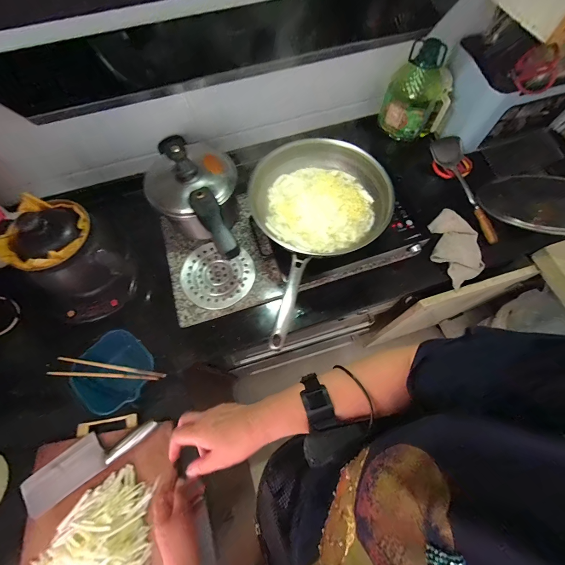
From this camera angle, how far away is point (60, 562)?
478 millimetres

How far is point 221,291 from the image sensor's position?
70.9 cm

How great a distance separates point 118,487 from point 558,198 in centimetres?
132.4

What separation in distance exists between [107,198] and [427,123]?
38.18 inches

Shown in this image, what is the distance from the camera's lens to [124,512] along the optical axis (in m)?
0.517

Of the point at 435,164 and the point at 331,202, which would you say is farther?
the point at 435,164

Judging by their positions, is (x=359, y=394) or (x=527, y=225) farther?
(x=527, y=225)

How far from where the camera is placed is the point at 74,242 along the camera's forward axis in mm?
560

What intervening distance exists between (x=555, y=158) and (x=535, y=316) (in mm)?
532

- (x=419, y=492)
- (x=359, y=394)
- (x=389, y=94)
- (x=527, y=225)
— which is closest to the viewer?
(x=419, y=492)

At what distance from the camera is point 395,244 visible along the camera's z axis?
0.713 m

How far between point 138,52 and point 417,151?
0.813m

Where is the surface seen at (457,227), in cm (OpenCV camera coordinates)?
(47.1, -14.7, 75.3)

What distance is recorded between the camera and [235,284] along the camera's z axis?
28.31 inches

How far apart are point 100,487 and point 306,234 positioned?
26.06 inches

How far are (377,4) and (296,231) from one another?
0.587m

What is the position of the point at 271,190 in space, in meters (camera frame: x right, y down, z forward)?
(-0.028, -0.234, 0.712)

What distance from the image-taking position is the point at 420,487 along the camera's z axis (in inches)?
8.33

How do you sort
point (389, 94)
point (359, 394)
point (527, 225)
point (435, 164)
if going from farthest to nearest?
point (435, 164) > point (389, 94) > point (527, 225) > point (359, 394)

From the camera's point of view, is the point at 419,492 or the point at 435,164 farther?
the point at 435,164

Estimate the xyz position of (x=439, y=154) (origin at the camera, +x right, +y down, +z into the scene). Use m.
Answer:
(0.491, -0.399, 0.872)

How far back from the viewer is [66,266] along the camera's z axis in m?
0.619

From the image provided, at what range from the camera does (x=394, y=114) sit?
79.8cm
